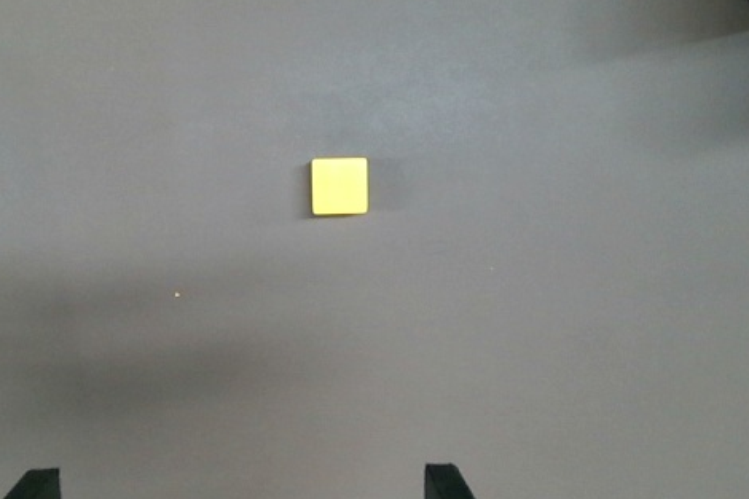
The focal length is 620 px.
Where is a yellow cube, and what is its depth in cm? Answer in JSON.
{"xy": [338, 177], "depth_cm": 55.8}
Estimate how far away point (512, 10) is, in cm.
56.9
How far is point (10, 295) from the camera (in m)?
0.625
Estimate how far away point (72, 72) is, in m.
0.592
